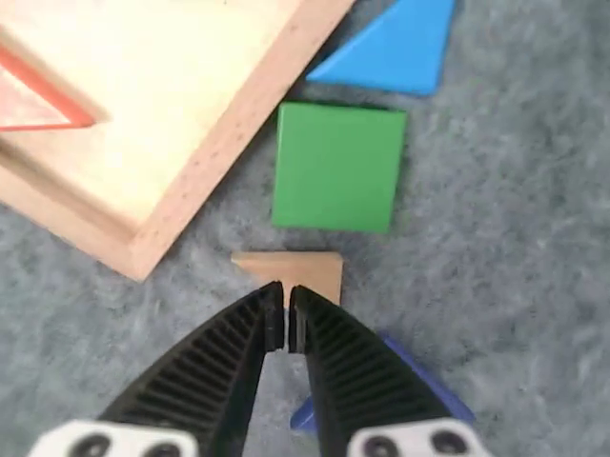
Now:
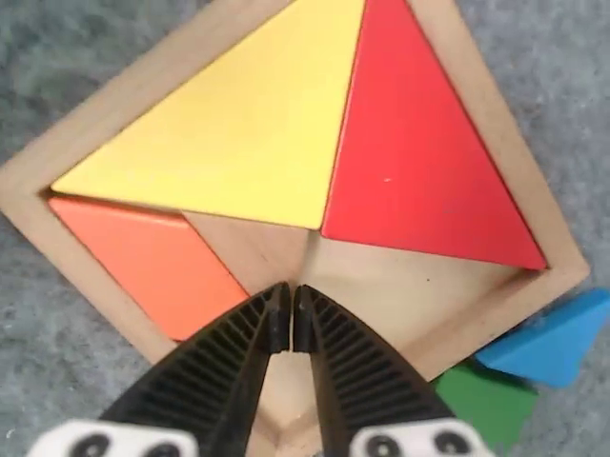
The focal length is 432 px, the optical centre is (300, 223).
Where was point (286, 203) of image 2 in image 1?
out of view
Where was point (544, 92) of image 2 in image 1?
out of view
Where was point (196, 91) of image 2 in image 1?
out of view
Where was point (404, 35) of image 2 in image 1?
out of view
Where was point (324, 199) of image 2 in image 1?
out of view
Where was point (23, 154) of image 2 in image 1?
out of view
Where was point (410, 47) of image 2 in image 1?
out of view
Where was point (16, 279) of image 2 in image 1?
out of view
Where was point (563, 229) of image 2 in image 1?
out of view
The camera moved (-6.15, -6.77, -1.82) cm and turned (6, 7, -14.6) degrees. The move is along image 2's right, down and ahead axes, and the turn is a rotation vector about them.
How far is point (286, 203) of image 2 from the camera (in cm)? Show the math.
Match in image 1: out of view, so can't triangulate
Estimated depth ≈ 11.5 cm
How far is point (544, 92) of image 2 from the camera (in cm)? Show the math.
Match in image 1: out of view, so can't triangulate
Estimated depth ≈ 12.5 cm
